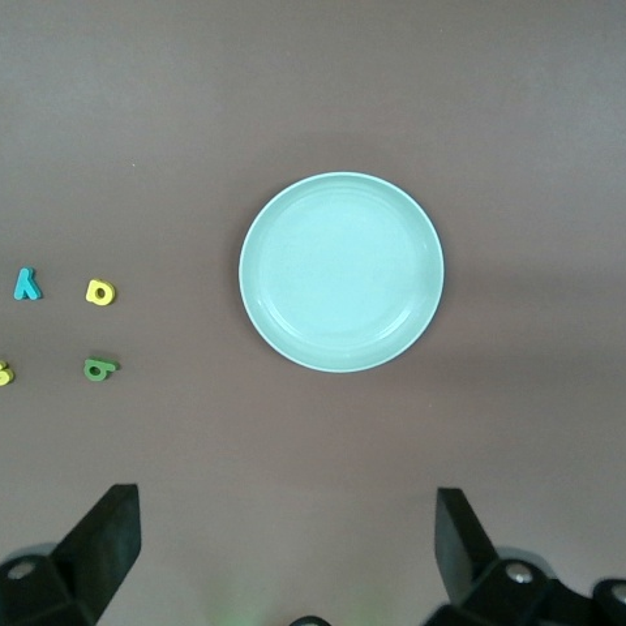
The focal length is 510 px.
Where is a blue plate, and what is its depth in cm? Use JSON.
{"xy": [341, 273], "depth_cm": 51.2}
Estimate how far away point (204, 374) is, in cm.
54.7
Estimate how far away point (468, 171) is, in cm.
48.8
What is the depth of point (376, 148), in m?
0.481
